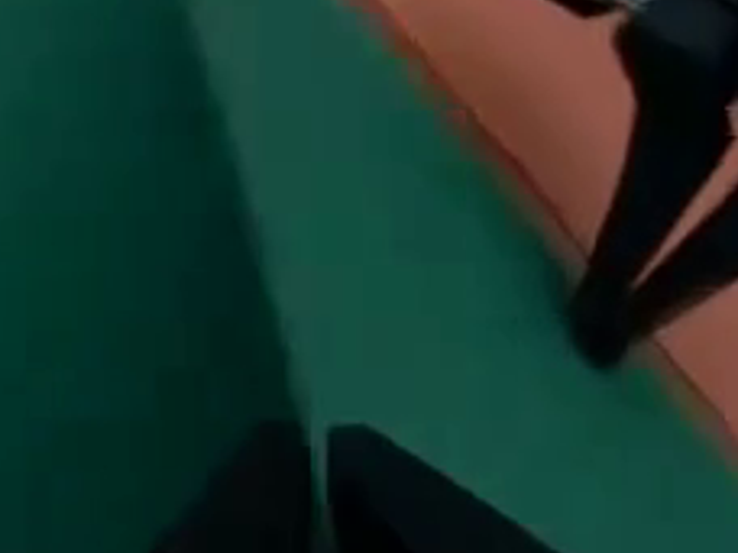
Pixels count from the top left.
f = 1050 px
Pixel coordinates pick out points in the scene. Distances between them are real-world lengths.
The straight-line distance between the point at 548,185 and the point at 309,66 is 92 millimeters.
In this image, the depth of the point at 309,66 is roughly 269 millimeters.
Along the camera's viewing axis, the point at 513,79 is 350 millimeters out.
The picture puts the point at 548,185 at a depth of 324 millimeters.
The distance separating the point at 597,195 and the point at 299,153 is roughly 131 millimeters.
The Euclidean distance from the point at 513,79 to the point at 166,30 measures 147 millimeters.
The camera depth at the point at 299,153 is 244 millimeters.
